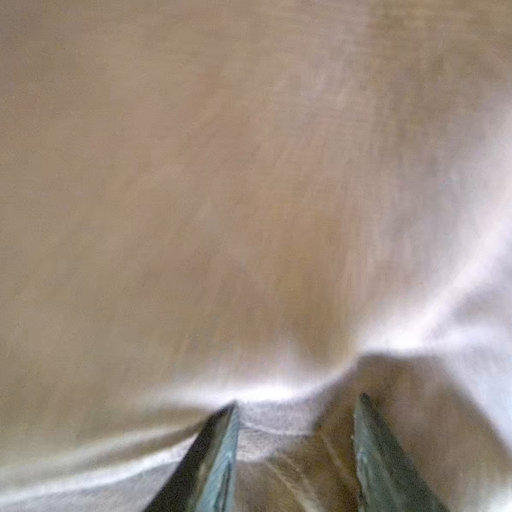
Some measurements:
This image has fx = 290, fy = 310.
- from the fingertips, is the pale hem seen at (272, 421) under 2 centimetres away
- Yep.
